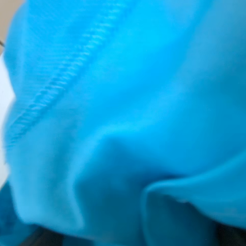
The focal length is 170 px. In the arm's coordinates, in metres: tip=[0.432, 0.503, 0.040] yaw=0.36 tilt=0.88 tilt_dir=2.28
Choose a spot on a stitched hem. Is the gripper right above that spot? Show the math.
Stitched hem: pixel (75, 57)
Where the gripper would land: (152, 217)
Offset right in the image ≈ -0.003 m
Offset up in the image ≈ 0.064 m
Image right, in the arm's axes = (cos(yaw), sin(yaw)) = (cos(0.36), sin(0.36)) = (0.936, 0.352)
Image up, in the arm's axes = (-sin(yaw), cos(yaw)) = (-0.352, 0.936)
Move = offset right · image right + offset up · image up = -0.003 · (0.936, 0.352) + 0.064 · (-0.352, 0.936) = (-0.025, 0.059) m
New position = tip + move = (0.432, 0.503) + (-0.025, 0.059) = (0.407, 0.562) m
Distance to move = √((-0.025)² + 0.059²) = 0.064 m
Lined up (within 0.02 m)? 0.064 ≥ 0.02, so no
